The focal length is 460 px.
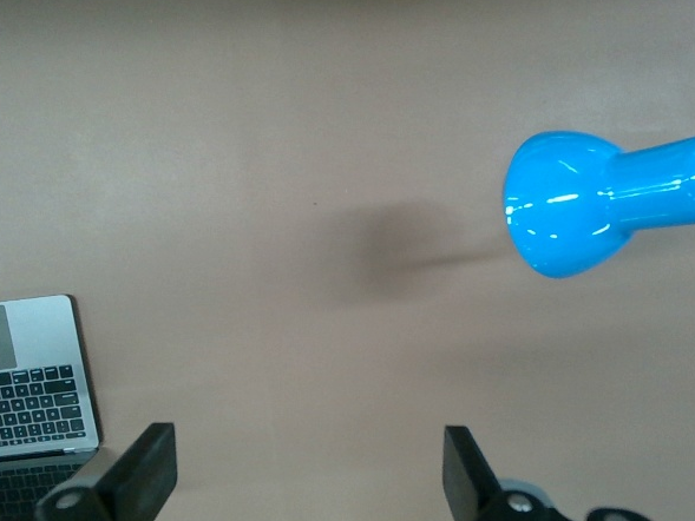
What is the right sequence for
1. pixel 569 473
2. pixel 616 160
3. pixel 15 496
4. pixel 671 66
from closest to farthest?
pixel 616 160 → pixel 15 496 → pixel 671 66 → pixel 569 473

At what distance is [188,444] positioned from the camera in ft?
1.998

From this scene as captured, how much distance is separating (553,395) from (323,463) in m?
0.325

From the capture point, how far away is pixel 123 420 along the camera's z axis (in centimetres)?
60.4

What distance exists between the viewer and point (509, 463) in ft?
2.032

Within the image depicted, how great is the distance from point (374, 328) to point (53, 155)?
462mm

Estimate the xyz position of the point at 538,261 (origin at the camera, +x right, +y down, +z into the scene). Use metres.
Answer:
(0.147, 0.001, 0.352)

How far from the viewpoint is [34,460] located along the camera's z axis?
59.6 cm

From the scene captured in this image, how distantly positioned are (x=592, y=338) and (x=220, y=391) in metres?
0.501

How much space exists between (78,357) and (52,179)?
0.231 meters

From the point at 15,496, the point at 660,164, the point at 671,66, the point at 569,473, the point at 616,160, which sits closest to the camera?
the point at 660,164

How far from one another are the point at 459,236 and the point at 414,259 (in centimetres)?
6.5

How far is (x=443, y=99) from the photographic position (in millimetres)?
569

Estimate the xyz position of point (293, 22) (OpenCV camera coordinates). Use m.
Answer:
(-0.066, -0.289, 0.557)

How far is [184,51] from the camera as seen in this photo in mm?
558

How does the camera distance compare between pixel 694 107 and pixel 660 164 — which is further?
pixel 694 107

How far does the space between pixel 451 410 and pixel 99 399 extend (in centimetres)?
47.2

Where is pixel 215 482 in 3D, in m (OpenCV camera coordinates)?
(-0.181, 0.305, 0.615)

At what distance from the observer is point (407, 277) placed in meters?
0.591

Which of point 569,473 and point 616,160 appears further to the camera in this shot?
point 569,473

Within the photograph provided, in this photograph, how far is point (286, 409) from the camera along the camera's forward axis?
1.988 feet

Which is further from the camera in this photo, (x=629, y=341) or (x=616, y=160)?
(x=629, y=341)

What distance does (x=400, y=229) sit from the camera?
58.5 cm
